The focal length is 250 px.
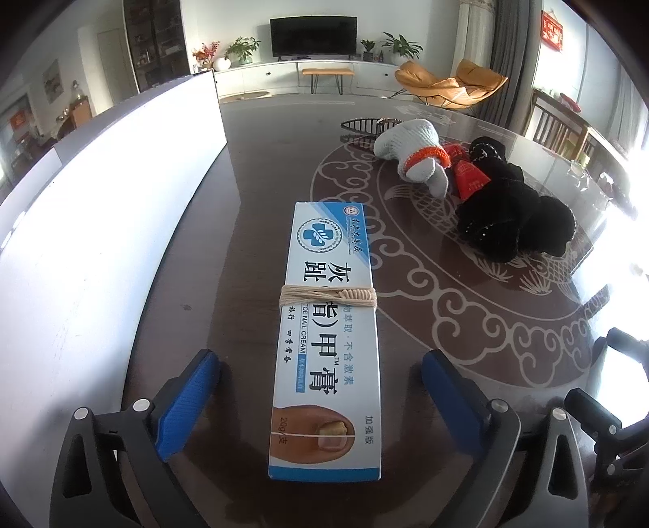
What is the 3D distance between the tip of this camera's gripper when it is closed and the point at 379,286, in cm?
4.7

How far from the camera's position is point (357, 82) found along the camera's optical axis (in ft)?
6.44

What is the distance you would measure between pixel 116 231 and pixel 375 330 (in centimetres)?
14.2

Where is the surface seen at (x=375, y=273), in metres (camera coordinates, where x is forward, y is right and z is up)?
(0.142, 0.033, 0.004)

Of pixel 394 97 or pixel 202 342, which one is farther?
pixel 394 97

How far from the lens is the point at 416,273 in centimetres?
14.2

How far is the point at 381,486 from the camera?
79 mm

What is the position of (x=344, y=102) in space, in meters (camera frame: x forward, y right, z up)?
(0.350, 0.043, 0.306)

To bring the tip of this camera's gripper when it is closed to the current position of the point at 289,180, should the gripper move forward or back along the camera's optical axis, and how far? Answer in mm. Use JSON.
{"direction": "forward", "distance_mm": 68}

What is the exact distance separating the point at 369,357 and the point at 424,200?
14.8 cm

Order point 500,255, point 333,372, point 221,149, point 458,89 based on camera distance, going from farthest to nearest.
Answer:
point 458,89 → point 221,149 → point 500,255 → point 333,372

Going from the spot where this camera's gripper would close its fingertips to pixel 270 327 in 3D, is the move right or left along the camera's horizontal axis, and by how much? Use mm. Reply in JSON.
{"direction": "left", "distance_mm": 24}

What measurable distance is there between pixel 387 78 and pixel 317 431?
2898mm

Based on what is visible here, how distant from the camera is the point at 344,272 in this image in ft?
0.36

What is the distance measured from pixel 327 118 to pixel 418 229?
23.6cm

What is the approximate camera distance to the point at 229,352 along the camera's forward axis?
11.6 cm

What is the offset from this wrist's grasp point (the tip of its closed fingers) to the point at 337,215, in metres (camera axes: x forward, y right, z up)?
(0.002, 0.010, 0.070)

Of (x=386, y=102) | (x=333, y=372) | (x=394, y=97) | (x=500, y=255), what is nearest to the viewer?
(x=333, y=372)

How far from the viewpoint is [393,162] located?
0.720ft

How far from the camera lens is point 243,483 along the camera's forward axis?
0.262ft

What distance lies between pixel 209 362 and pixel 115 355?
0.208ft

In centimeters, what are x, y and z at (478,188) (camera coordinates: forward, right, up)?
(16.7, 13.2, 7.7)

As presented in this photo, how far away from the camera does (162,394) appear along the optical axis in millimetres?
70

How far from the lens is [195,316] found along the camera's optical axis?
12.7 cm

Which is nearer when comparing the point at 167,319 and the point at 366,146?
the point at 167,319

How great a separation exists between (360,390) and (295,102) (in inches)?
17.52
